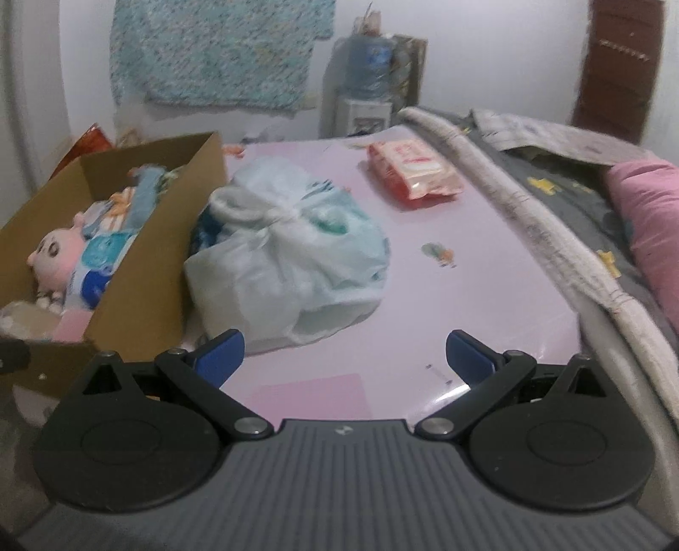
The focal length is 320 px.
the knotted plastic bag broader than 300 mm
No
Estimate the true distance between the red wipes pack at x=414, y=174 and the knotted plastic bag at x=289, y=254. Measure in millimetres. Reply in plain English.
~299 mm
